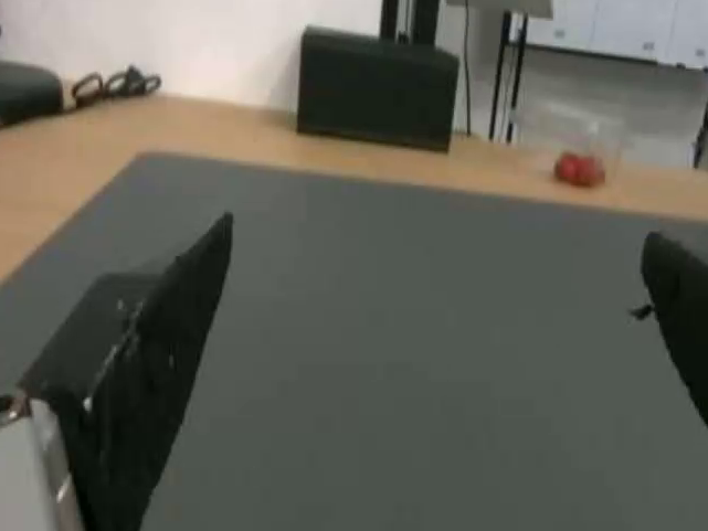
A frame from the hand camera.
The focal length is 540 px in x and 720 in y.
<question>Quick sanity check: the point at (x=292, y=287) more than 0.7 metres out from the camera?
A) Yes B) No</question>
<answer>B)</answer>
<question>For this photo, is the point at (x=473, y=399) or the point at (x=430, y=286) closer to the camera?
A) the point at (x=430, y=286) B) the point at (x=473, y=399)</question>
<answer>B)</answer>
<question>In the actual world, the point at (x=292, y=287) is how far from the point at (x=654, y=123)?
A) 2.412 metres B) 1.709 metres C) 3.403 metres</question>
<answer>C)</answer>
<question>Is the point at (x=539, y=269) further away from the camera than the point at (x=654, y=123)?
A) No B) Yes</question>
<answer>A)</answer>
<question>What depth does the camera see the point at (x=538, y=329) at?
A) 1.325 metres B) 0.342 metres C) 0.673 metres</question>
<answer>B)</answer>
